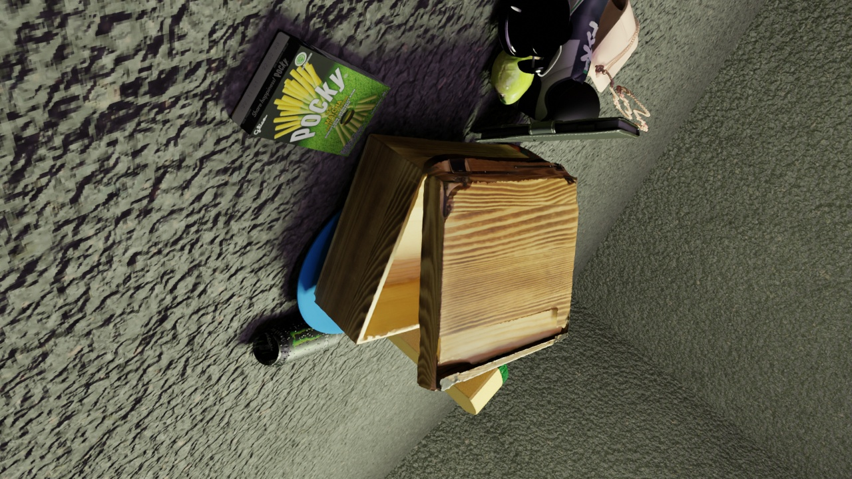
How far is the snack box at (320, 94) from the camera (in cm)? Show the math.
Opposite edges: (252, 75), (363, 131)
Actual size ≈ 10.9 cm
Size in the image = √((363 − 252)² + (131 − 75)²) = 124 px
Focal length ≈ 610 px
Distance = focal length × actual size / size in the image = 610 × 10.9 / 124 = 53.6 cm
